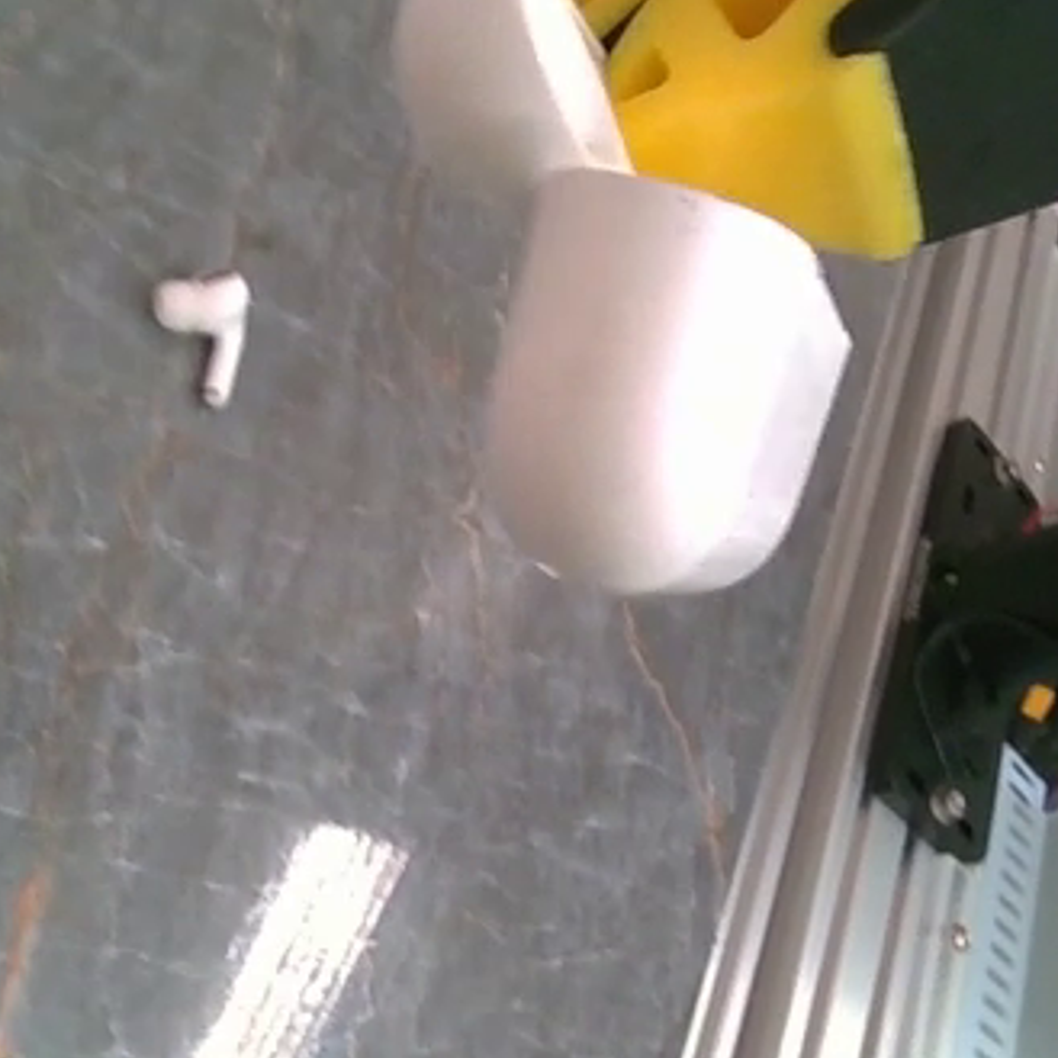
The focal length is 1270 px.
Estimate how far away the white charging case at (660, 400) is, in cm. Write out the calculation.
Real size ≈ 3.0 cm
Edges: (614, 588), (711, 198)
Apparent size = √((711 - 614)² + (588 - 198)²) = 402 px
Distance = focal length · real size / apparent size = 1270 · 3.0 / 402 = 9.5 cm
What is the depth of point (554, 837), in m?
0.362
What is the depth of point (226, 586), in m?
0.308
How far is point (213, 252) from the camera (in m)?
0.327
